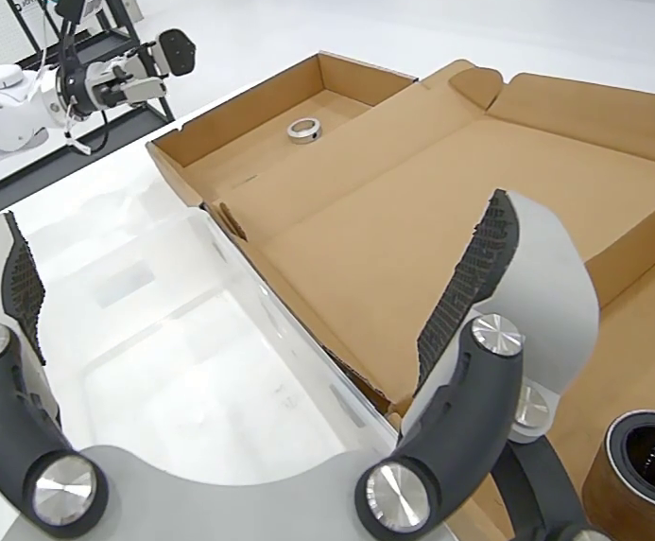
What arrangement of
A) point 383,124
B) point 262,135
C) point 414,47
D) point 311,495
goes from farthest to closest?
point 414,47
point 262,135
point 383,124
point 311,495

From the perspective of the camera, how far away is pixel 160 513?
0.206 feet

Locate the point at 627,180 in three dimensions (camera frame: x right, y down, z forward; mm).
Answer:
(242, -72, 399)

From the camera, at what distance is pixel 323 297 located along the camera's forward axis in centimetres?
39.0

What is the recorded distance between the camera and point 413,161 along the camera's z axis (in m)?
0.50

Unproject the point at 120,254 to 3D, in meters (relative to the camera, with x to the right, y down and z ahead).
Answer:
(-0.200, -0.010, 0.415)

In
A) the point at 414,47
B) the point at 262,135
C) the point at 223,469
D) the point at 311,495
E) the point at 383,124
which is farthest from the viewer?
the point at 414,47

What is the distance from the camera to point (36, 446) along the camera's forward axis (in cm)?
6.6

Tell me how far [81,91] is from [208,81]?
2.35 meters

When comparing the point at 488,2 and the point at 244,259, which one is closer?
the point at 244,259

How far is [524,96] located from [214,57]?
111.70 inches

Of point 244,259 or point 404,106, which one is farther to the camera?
point 404,106

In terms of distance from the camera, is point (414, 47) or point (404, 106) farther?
point (414, 47)

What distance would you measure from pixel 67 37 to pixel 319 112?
0.38 m

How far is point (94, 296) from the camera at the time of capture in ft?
1.39

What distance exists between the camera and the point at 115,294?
435mm

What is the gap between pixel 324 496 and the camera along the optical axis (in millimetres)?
69

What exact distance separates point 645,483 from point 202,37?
3.65 meters

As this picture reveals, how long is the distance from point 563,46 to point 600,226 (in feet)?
6.73

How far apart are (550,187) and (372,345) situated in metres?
0.21

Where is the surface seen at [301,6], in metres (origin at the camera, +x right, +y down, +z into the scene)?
(-0.210, -1.954, 3.184)

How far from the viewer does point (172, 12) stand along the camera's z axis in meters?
3.90

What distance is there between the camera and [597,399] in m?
0.36
